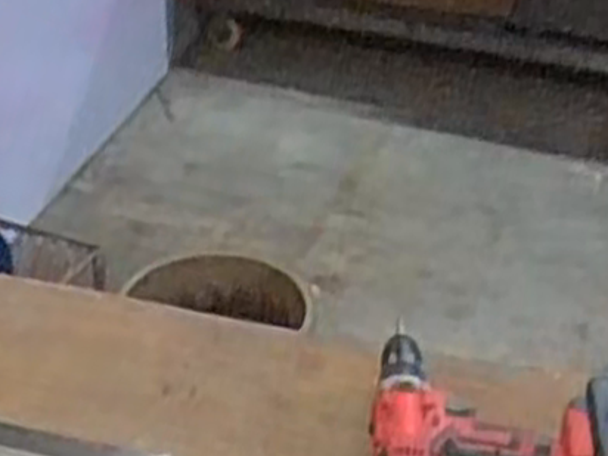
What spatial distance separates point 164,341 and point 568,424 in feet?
1.229

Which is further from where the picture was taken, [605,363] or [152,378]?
[605,363]

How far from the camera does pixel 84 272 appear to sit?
1.641 metres

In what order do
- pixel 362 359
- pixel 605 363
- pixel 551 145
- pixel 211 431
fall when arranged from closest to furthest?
pixel 211 431
pixel 362 359
pixel 605 363
pixel 551 145

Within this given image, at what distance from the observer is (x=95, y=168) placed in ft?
8.610

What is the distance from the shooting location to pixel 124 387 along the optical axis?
104.3 centimetres

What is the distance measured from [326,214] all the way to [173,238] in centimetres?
34.4

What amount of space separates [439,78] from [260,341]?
77.89 inches

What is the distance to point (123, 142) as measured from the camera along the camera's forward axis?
2.688 meters

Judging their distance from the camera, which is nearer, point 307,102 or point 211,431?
point 211,431

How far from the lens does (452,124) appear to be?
9.398 ft

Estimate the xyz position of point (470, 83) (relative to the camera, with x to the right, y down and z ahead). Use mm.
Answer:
(425, -370, 2919)

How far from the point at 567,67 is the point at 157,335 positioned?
2.023 metres

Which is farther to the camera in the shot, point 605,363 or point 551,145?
point 551,145

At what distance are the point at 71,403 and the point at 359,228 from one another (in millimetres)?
1527

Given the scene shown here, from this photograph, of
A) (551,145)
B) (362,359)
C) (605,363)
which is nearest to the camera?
(362,359)

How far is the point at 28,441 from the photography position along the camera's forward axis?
0.607 meters

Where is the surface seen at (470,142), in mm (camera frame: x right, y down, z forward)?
(410, -211, 2823)

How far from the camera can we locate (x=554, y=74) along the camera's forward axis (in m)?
2.888

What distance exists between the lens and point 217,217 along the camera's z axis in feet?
8.568

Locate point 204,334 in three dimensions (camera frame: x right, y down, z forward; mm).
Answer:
(-92, 98, 1075)

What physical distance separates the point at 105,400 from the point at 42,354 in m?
0.087

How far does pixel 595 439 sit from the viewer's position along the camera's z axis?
2.986 feet
